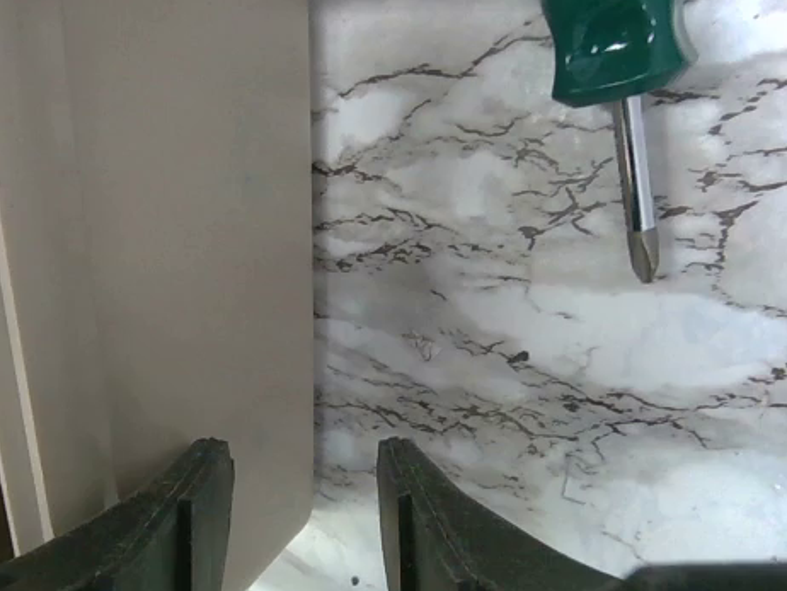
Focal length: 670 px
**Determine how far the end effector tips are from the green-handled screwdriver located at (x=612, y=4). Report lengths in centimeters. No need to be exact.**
11

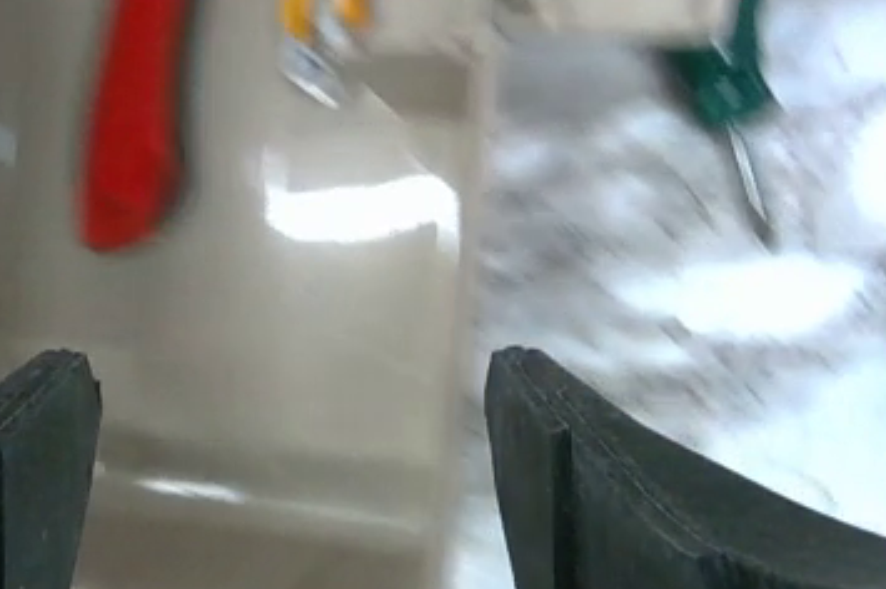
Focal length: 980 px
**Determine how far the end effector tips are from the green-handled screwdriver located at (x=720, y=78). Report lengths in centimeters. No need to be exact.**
20

